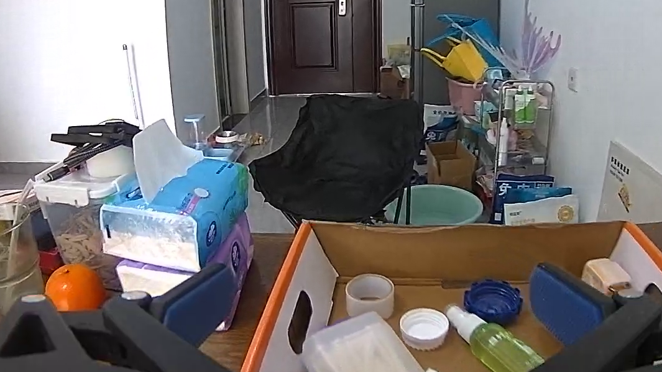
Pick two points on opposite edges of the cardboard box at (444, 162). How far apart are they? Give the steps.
True size ≈ 23.6 cm
Edge pixels: (427, 160), (475, 167)
Size in pixels = √((475 − 427)² + (167 − 160)²) = 49 px
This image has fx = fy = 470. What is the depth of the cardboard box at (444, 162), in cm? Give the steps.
Depth = focal length × true size / size in pixels = 470 × 23.6 / 49 = 226.4 cm
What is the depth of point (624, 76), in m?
1.312
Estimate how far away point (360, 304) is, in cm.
38.4
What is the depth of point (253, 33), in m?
4.065
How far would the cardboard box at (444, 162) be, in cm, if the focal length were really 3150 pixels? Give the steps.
Depth = focal length × true size / size in pixels = 3150 × 23.6 / 49 = 1517.1 cm
